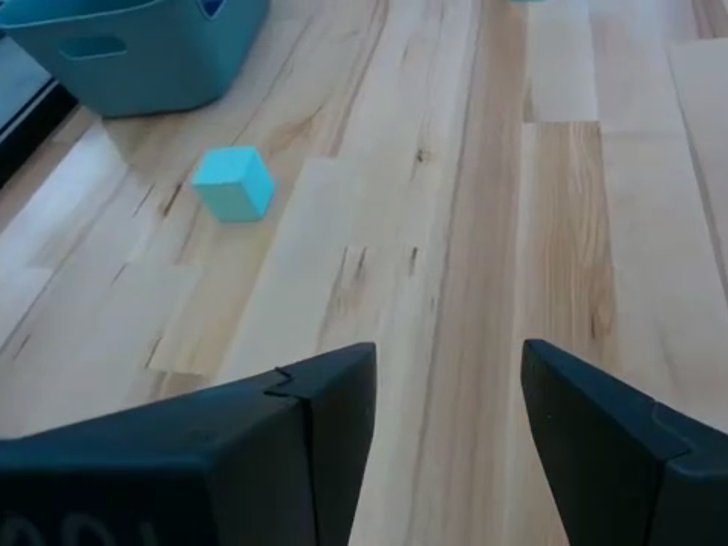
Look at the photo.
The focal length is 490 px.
- The teal bin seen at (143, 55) — how much sideways and how much up or down to line up?
- left by 181 millimetres / up by 84 millimetres
- by how far is the little cyan cube above or below the gripper axis in the wrist cam image
- up by 14 millimetres
- How far back from the lens is the teal bin?
- about 320 millimetres
- Robot self-check: advance 95 millimetres in gripper direction; still short of the little cyan cube? True or false?
- true
- quick check: the little cyan cube left or right of the tool tip
- left
